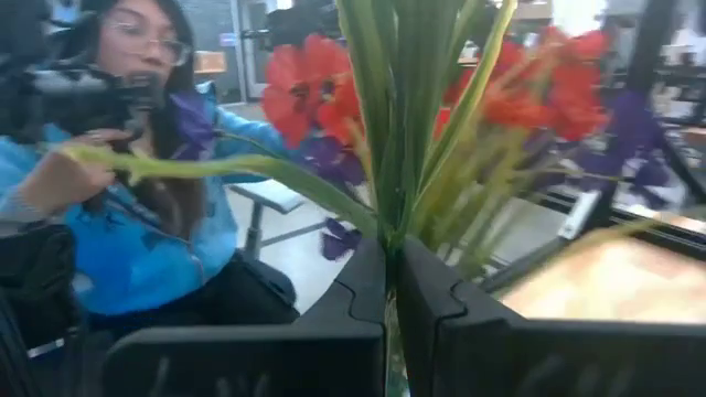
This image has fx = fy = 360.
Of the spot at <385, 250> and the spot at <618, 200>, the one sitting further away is the spot at <618, 200>.
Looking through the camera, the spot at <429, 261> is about 85mm away.
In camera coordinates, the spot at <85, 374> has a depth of 374mm.
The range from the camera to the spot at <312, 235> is 2333mm.
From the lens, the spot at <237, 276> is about 824mm away.
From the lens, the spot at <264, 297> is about 831mm away.
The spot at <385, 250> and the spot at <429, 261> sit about 14mm from each other.
